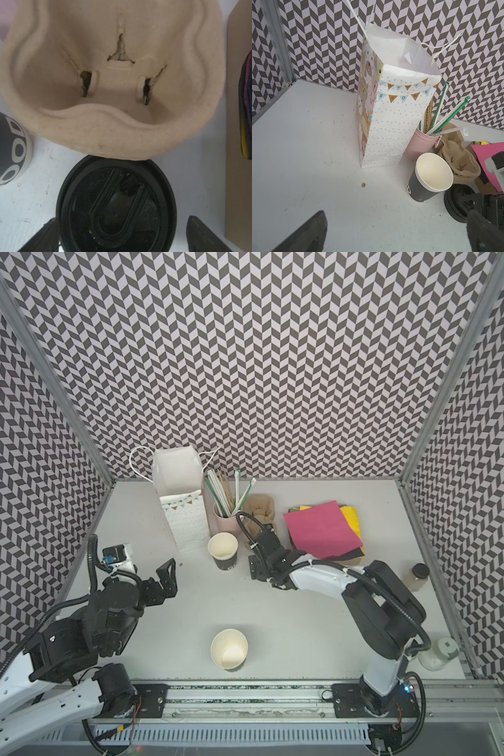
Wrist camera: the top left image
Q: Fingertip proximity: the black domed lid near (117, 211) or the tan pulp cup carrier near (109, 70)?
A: the black domed lid
